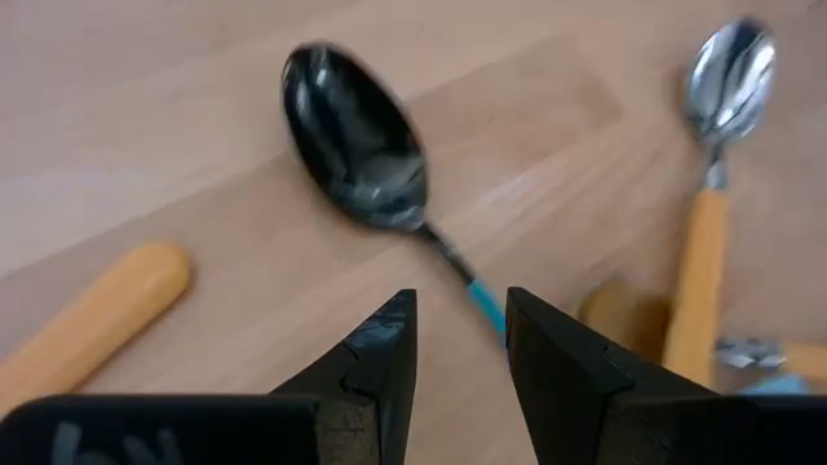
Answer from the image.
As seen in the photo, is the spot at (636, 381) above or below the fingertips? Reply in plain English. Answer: The spot at (636, 381) appears below the fingertips in the photo.
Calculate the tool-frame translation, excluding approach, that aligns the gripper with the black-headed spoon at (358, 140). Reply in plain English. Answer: 2.8 cm left and 3.9 cm up in the gripper's own frame.
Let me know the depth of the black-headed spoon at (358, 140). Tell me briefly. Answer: Around 12.8 cm.
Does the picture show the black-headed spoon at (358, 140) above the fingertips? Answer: Yes.
